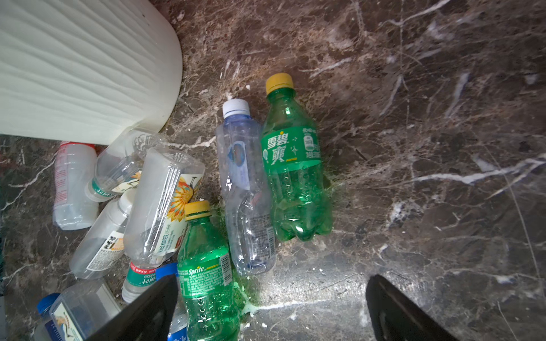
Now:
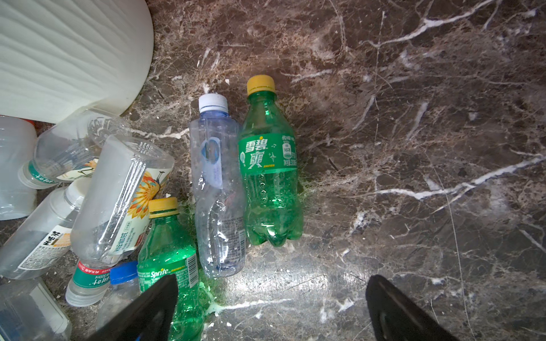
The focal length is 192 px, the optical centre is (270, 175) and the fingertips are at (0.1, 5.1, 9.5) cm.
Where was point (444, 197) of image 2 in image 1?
[502, 178]
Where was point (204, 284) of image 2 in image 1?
[238, 283]
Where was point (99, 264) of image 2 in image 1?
[147, 265]
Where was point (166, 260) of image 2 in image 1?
[202, 258]
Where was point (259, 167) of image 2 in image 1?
[282, 162]
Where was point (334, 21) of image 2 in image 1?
[349, 9]
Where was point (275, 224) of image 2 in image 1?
[301, 218]
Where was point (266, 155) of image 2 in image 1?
[288, 149]
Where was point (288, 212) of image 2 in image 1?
[316, 208]
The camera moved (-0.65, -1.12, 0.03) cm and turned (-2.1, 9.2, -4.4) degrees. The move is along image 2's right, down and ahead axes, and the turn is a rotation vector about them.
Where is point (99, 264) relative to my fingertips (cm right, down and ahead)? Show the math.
In image 1: (147, 265)
Lens distortion: small
Without the rotation = (147, 265) rotated by (2.1, -9.2, 4.4) degrees = (93, 256)
Shift in y = 256 - 264 = -8 px, too small to triangulate
Estimated depth ~ 22.2 cm
Right of the camera ~ -19.9 cm
Down from the camera ~ 9.7 cm
Offset = (right, down, depth) - fingertips = (-19.9, 9.7, 22.2) - (0.1, 5.1, 9.5) = (-20.0, 4.6, 12.7) cm
Is that point where the fingertips would close? no
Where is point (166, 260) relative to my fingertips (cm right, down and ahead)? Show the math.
In image 1: (202, 258)
Lens distortion: small
Without the rotation = (202, 258) rotated by (2.1, -9.2, 4.4) degrees = (160, 249)
Shift in y = 249 - 260 = -11 px
Pixels from centre = 249 - 175 = 74 px
Depth = (focal length * move down - pixels from centre * move ahead) / shift = (192 * (-1.12) - 74 * 0.03) / (-11) = (-215.04 - 2.22) / (-11) = -217.26 / (-11) = 19.8 cm
Right of the camera ~ -10.7 cm
Down from the camera ~ 8.2 cm
Offset = (right, down, depth) - fingertips = (-10.7, 8.2, 19.8) - (0.1, 5.1, 9.5) = (-10.8, 3.1, 10.3) cm
Is that point where the fingertips would close? no
